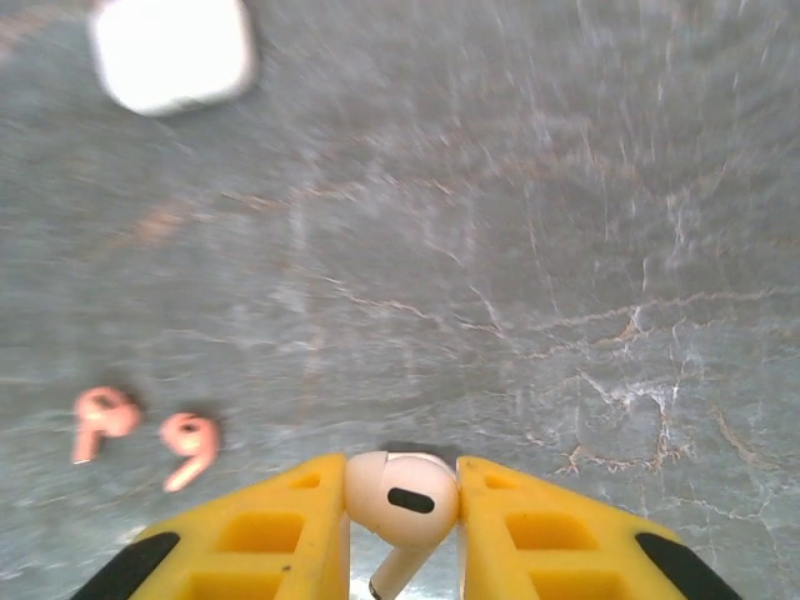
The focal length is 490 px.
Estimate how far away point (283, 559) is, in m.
0.059
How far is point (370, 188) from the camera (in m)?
0.196
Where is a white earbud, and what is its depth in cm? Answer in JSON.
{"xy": [403, 504], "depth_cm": 8.0}
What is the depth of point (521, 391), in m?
0.187
